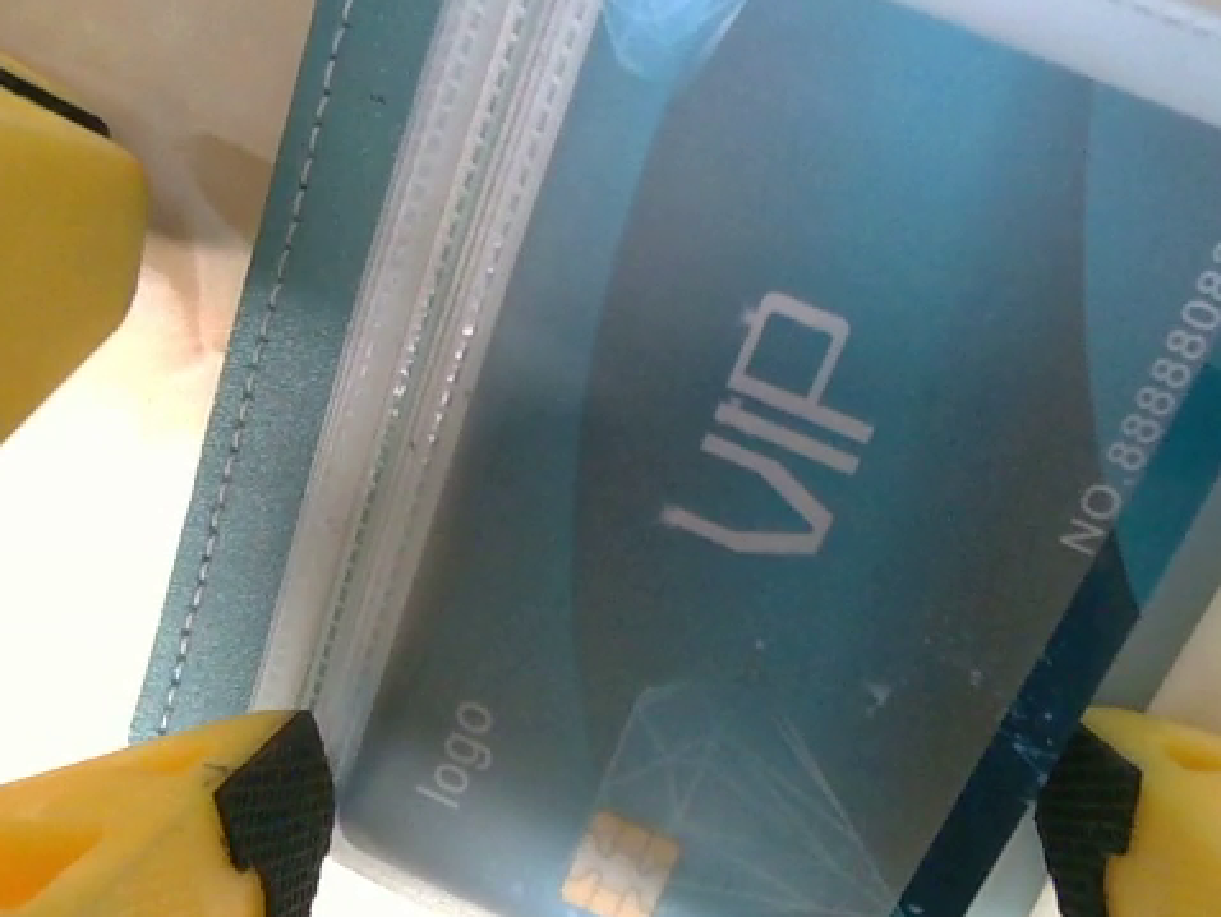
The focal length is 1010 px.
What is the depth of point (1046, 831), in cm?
9.2
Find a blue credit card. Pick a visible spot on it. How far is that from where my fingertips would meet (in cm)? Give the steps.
Where the fingertips would meet: at (686, 758), depth ≈ 9.3 cm
Blue credit card: at (897, 328), depth ≈ 7.3 cm
Forward = object depth - fingertip depth = 7.3 - 9.3 = -2.0 cm
Right of the fingertips ≈ 1.5 cm
Down from the fingertips ≈ -3.9 cm
Straight-line distance = √(forward² + right² + down²) = √((-2.0)² + 1.5² + (-3.9)²) = 4.6 cm
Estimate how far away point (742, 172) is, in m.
0.072
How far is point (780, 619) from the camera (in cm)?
8.0
